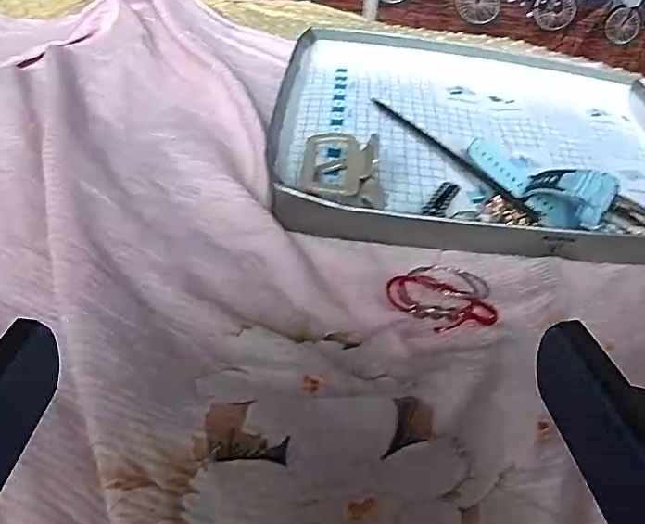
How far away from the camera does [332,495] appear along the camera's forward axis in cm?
18.6

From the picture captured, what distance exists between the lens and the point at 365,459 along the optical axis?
0.661 ft

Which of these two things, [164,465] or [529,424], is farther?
[529,424]

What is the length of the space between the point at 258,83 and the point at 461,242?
232 millimetres

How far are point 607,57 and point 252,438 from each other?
126.5 cm

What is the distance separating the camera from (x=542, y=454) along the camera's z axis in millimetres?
219

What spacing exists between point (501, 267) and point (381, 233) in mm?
78

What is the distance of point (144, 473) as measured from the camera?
0.573ft

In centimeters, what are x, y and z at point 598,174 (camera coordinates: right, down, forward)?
(17.7, -4.9, 33.1)

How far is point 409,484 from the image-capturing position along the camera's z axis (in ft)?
0.64

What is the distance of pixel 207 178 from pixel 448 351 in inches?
7.13

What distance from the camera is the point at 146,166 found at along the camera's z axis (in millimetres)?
349

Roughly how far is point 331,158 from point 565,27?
98.0 centimetres

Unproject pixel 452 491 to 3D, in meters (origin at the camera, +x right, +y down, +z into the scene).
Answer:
(0.047, 0.084, 0.192)

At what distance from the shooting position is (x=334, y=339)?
29.3cm

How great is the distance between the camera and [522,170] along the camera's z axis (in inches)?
16.63

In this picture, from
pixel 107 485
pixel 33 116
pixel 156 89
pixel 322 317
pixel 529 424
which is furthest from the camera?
pixel 156 89

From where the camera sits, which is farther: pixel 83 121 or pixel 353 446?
pixel 83 121

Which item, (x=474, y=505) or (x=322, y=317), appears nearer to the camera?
(x=474, y=505)

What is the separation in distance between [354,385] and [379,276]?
3.99 inches

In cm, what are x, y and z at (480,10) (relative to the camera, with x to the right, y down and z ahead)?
(33.9, -51.2, 107.4)

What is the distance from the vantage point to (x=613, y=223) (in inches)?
15.08

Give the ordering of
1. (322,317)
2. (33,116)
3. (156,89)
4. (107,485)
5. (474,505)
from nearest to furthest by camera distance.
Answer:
(107,485), (474,505), (322,317), (33,116), (156,89)
